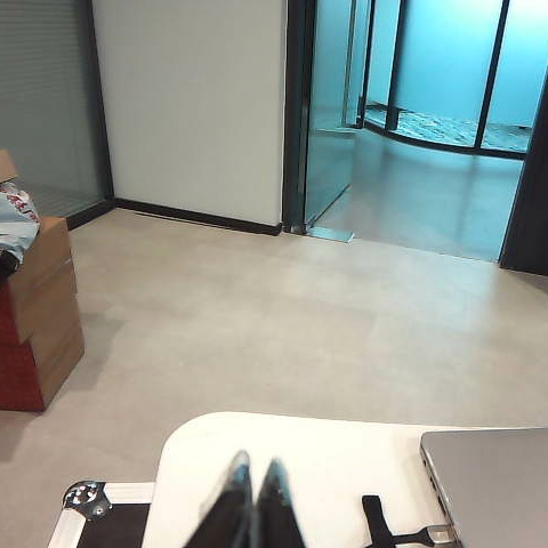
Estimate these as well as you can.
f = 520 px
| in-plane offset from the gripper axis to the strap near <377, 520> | 56mm to the right; 245mm down |
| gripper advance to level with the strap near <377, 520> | 170mm |
